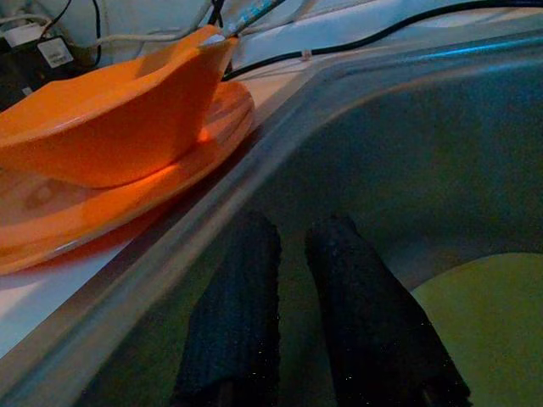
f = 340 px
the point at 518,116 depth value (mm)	215
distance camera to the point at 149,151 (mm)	184
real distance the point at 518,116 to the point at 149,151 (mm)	229
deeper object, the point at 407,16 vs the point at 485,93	point at 407,16
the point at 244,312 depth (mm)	65
